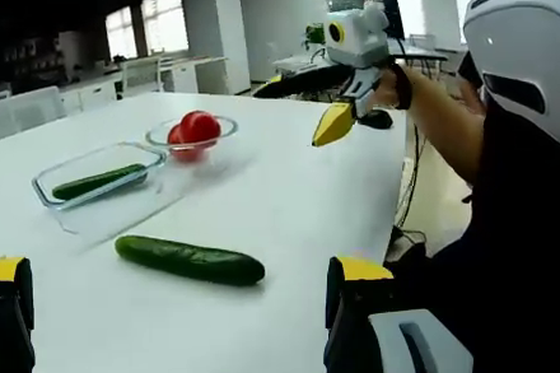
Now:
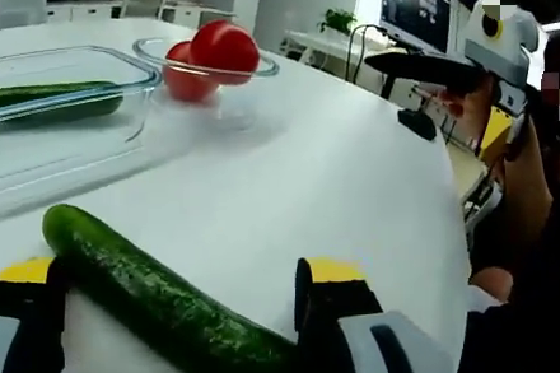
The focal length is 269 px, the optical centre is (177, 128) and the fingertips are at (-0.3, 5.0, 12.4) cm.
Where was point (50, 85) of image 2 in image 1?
[104, 173]
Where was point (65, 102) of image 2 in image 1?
[123, 182]
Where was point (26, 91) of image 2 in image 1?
[91, 179]
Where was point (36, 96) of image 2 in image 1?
[97, 181]
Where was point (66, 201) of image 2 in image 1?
[127, 232]
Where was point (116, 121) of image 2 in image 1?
[146, 185]
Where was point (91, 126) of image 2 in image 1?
[133, 191]
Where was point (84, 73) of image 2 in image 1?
[121, 161]
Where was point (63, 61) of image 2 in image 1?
[104, 157]
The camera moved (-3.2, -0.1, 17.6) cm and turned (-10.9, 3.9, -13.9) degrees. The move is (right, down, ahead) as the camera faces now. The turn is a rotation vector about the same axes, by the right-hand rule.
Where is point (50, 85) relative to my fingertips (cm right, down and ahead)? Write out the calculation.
In image 1: (104, 173)
Lens distortion: too large to triangulate
Depth ≈ 23.1 cm
Right of the camera ≈ -12.0 cm
Down from the camera ≈ -4.0 cm
From the fingertips = (right, down, depth) - fingertips = (-12.0, -4.0, 23.1) - (-0.3, 5.0, 12.4) = (-11.7, -9.0, 10.7) cm
Between the fingers? no
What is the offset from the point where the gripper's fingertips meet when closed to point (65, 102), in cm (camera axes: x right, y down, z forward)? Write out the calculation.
In image 1: (123, 182)
Lens distortion: too large to triangulate
Depth ≈ 15.4 cm
Right of the camera ≈ -6.9 cm
Down from the camera ≈ -1.6 cm
From the fingertips = (right, down, depth) - fingertips = (-6.9, -1.6, 15.4) - (-0.3, 5.0, 12.4) = (-6.6, -6.6, 3.0) cm
Between the fingers? no
